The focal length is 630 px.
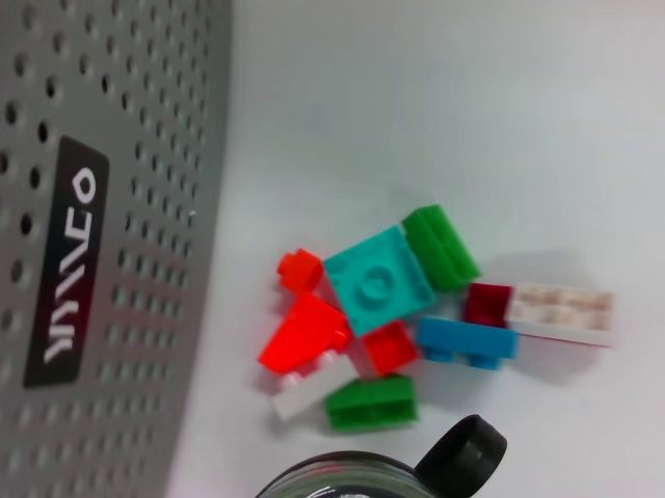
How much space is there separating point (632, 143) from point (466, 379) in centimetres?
10.4

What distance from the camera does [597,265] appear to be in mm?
227

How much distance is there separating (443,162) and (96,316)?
0.139m

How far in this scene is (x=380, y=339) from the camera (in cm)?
22.8

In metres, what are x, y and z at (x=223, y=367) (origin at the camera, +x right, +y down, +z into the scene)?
(-0.039, 0.044, 0.244)

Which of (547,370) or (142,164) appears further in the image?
(547,370)

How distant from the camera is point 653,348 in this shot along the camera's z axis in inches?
8.65

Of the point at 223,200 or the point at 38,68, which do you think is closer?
the point at 38,68

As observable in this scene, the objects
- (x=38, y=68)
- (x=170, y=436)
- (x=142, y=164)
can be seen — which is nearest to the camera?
(x=38, y=68)

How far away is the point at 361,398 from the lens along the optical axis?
0.224 m

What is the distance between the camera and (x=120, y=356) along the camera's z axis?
0.178 m

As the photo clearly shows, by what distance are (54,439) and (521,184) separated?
0.175 meters

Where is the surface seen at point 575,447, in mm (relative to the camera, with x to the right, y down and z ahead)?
(86, 67, 220)

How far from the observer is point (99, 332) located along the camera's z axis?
0.166 metres

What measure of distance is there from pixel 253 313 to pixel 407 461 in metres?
0.079

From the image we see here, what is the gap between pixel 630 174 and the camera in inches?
9.04

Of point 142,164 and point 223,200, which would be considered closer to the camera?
point 142,164

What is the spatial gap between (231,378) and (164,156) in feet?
0.308

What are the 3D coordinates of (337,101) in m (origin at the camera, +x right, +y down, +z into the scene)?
(0.005, -0.061, 0.252)

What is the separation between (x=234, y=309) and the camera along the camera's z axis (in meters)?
0.247

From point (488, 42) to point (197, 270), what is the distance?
14.1cm

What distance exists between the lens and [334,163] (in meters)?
0.248

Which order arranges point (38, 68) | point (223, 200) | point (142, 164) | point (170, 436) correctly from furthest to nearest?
point (223, 200)
point (170, 436)
point (142, 164)
point (38, 68)
